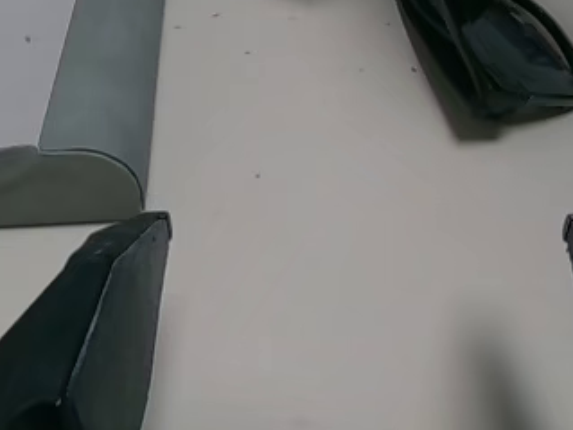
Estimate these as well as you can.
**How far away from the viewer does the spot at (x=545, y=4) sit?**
Roughly 24.3 centimetres

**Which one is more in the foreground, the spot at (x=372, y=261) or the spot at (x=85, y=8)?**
The spot at (x=372, y=261)

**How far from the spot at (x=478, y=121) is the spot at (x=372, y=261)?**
Roughly 6.1 centimetres

